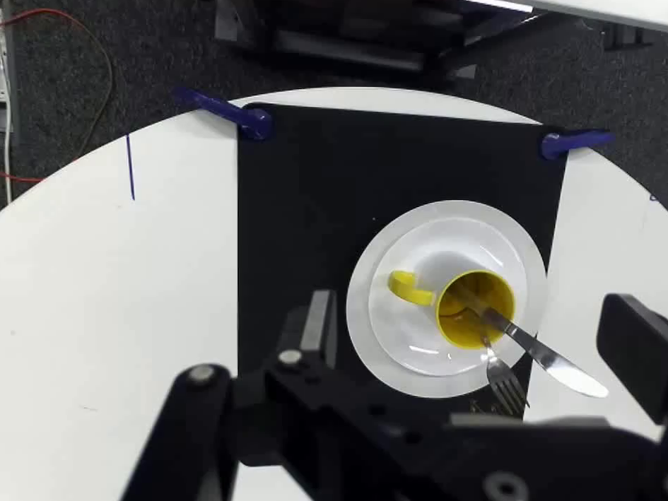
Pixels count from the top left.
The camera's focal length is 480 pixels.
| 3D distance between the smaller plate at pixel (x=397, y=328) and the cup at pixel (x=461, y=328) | 8.9 centimetres |
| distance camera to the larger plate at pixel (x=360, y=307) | 54.0 centimetres |
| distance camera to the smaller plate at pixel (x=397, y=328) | 55.6 centimetres |
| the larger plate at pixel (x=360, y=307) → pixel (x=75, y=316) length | 30.4 centimetres |
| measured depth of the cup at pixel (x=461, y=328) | 48.8 centimetres |
